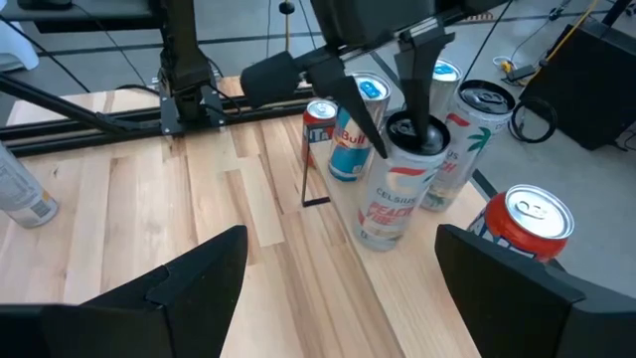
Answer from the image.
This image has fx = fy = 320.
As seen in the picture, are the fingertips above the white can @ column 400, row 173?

no

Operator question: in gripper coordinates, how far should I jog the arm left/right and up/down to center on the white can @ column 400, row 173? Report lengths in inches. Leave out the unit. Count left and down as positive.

(-2.3, 1.1)

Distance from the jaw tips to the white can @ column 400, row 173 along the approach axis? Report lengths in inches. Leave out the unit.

5.8

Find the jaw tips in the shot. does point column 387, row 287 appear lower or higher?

lower

